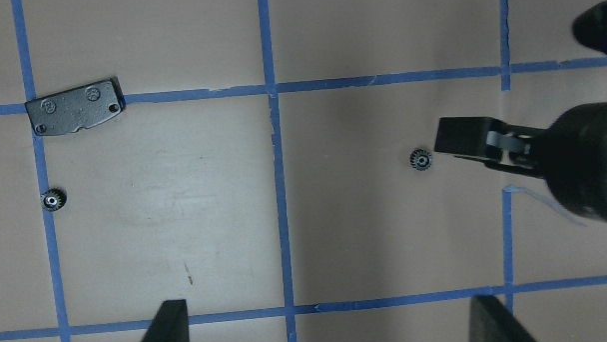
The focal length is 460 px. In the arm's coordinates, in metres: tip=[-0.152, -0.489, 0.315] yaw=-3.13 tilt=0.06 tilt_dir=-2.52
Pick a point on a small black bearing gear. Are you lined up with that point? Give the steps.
Small black bearing gear: at (53, 199)
Where the gripper would land: (289, 171)
Error right in the image: about -0.241 m
Error up in the image: about -0.021 m
Image right, in the arm's axes = (cos(yaw), sin(yaw)) = (cos(-3.13), sin(-3.13)) = (-1.000, -0.012)
Image up, in the arm's axes = (-sin(yaw), cos(yaw)) = (0.012, -1.000)
Move = error right * image right + error up * image up = -0.241 * (-1.000, -0.012) + (-0.021) * (0.012, -1.000) = (0.241, 0.024) m
New position = tip + move = (-0.152, -0.489) + (0.241, 0.024) = (0.089, -0.465) m
Length of the move = sqrt(0.241^2 + 0.024^2) = 0.242 m
Lined up (within 0.02 m)? 0.242 >= 0.02, so no
